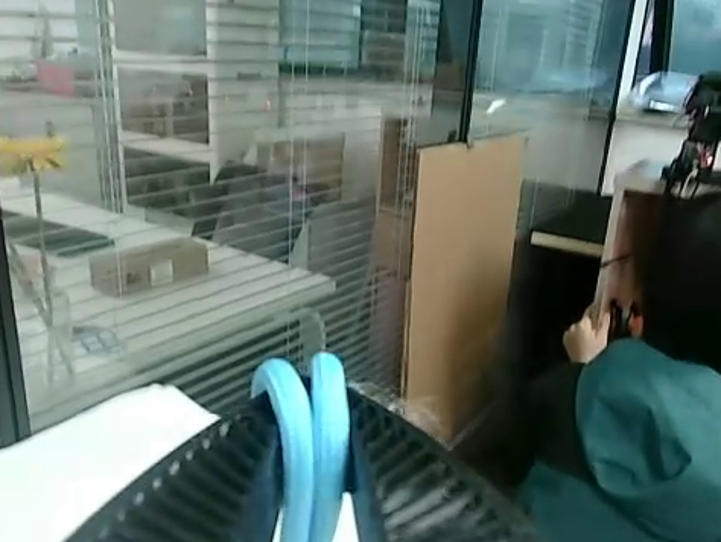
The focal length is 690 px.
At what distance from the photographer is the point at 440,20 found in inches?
50.90

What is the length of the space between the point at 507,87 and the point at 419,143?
1.109ft

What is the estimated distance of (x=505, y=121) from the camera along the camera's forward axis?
159.3cm

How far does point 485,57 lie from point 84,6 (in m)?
0.914

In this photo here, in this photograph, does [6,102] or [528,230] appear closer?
[6,102]

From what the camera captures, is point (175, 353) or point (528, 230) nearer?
point (175, 353)

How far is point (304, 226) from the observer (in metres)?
1.141

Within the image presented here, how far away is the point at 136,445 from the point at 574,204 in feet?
5.314

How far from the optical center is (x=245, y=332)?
1.089 metres

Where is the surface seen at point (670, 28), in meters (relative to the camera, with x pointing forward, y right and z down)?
(2.261, 0.986, -0.773)

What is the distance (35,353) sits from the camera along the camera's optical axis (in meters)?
0.804

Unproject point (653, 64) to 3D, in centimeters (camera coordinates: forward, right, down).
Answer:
(230.1, 95.0, -66.9)

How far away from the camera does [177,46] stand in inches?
33.85

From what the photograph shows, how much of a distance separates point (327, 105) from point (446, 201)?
0.410m

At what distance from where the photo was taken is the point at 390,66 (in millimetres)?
1212

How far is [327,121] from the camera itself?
1.123 metres

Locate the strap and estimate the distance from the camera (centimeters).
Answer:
[301, 506], 11.7 centimeters

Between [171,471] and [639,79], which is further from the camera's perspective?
[639,79]
